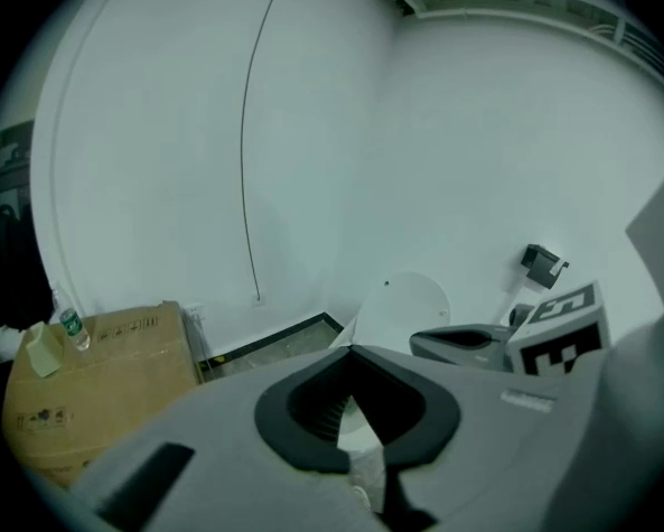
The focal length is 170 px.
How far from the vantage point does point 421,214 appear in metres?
0.79

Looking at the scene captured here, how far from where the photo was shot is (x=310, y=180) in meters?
0.81

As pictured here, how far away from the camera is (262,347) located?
104.1cm

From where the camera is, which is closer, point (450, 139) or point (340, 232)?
point (450, 139)

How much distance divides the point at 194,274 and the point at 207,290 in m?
0.10

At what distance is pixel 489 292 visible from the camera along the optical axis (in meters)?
0.60

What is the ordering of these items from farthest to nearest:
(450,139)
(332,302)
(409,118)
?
(332,302), (409,118), (450,139)

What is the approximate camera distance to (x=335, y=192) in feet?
3.14

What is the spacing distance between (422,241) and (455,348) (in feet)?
2.58

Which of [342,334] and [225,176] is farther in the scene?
[342,334]

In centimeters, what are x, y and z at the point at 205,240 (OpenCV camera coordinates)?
(-51.5, -10.4, 60.2)

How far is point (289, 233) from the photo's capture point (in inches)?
34.40

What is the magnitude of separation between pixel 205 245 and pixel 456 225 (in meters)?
1.12

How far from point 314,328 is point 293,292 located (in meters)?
0.43

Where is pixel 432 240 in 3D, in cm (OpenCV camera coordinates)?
(50.8, -13.2, 76.8)

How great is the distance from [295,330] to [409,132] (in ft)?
4.91

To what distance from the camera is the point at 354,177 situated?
1.00 meters

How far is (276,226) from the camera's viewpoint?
0.80 m

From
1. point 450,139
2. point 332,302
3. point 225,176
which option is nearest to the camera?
point 225,176

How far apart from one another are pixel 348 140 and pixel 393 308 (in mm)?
927

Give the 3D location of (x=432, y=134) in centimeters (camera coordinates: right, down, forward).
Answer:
(51.0, -68.3, 65.6)

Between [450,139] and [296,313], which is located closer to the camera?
[450,139]

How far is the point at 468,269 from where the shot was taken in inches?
26.25
